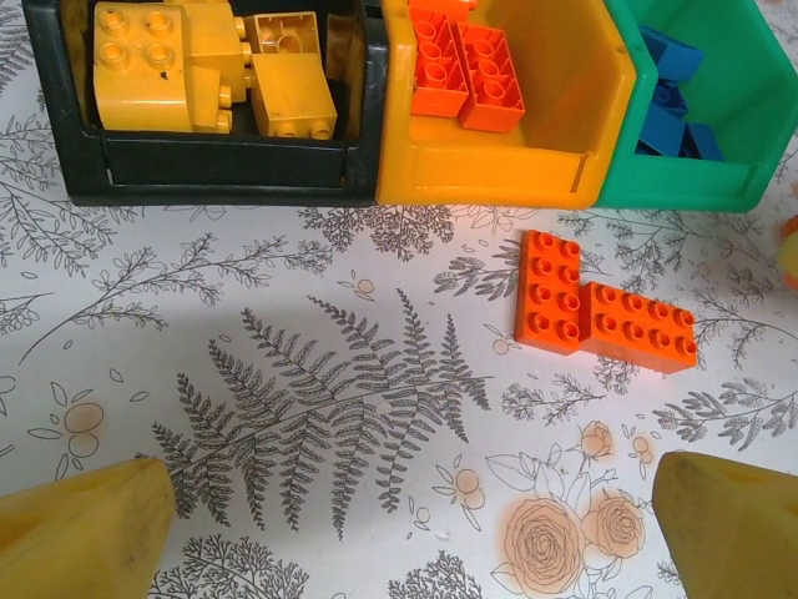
On a round trip from its current spot to the small blue brick at pixel x=677, y=61 and back, does the gripper's outbound leg head left in the camera view?
A. yes
B. no
B. no
Moving the yellow-orange bin at pixel x=575, y=69 away from the photo's centre by pushing: which side is the pusher on, left or right?
A. right
B. left
B. left
If a printed copy of the photo were rotated by 180 degrees twice, where would the green container at pixel x=741, y=92 be, right or left?
A. left
B. right
B. right
